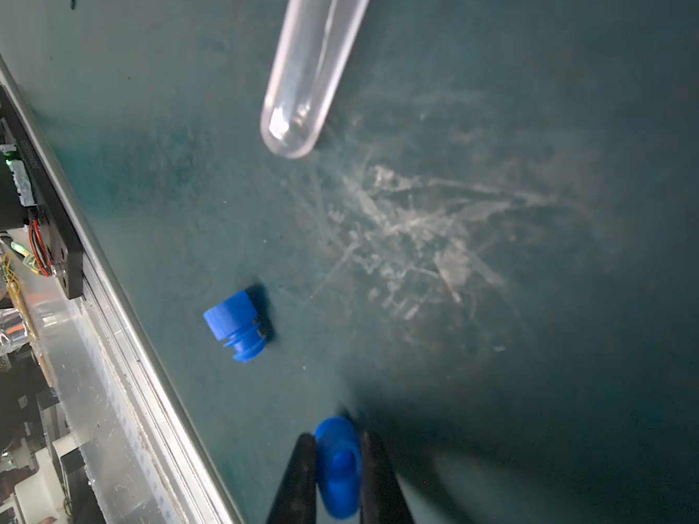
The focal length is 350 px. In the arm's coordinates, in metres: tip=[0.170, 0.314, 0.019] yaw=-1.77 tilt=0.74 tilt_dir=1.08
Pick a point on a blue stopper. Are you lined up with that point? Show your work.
Blue stopper: at (340, 486)
Where the gripper would land if it went straight down: (334, 455)
Error right in the image ≈ 0.008 m
Error up in the image ≈ 0.002 m
Image right, in the arm's axes = (cos(yaw), sin(yaw)) = (cos(-1.77), sin(-1.77)) = (-0.198, -0.980)
Image up, in the arm's axes = (-sin(yaw), cos(yaw)) = (0.980, -0.198)
Move = error right * image right + error up * image up = 0.008 * (-0.198, -0.980) + 0.002 * (0.980, -0.198) = (0.000, -0.008) m
Goal = tip + move = (0.170, 0.314) + (0.000, -0.008) = (0.170, 0.306) m
Length of the move = sqrt(0.000^2 + (-0.008)^2) = 0.008 m
Lined up (within 0.02 m)? 0.008 < 0.02, so yes
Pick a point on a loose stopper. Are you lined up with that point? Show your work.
Loose stopper: at (234, 331)
Where the gripper would land if it went straight down: (334, 455)
Error right in the image ≈ -0.040 m
Error up in the image ≈ 0.022 m
Image right, in the arm's axes = (cos(yaw), sin(yaw)) = (cos(-1.77), sin(-1.77)) = (-0.198, -0.980)
Image up, in the arm's axes = (-sin(yaw), cos(yaw)) = (0.980, -0.198)
Move = error right * image right + error up * image up = -0.040 * (-0.198, -0.980) + 0.022 * (0.980, -0.198) = (0.029, 0.035) m
Goal = tip + move = (0.170, 0.314) + (0.029, 0.035) = (0.199, 0.349) m
Length of the move = sqrt(0.029^2 + 0.035^2) = 0.045 m
Lined up (within 0.02 m)? 0.045 >= 0.02, so no
